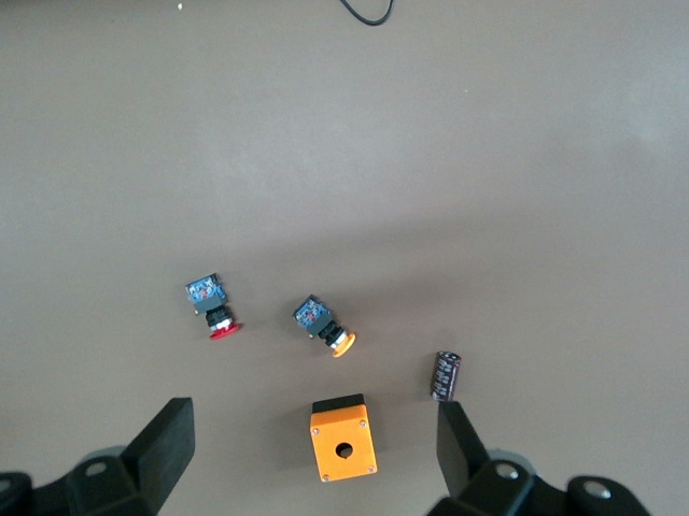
Input: Give the depth of the point at column 486, row 354 relative to the camera. No need to be exact.
Output: 0.56 m
Input: Give the depth of the point at column 474, row 457 relative to the camera. No need to be exact.
Output: 0.11 m
Input: Give the depth of the point at column 543, row 76 relative to the camera. No need to be exact.
Output: 0.51 m
Input: Give the depth of the point at column 138, row 184 relative to the camera. No need to be exact.
Output: 0.51 m
Input: Give the depth of the point at column 238, row 83 relative to the camera. No need to be exact.
Output: 0.49 m
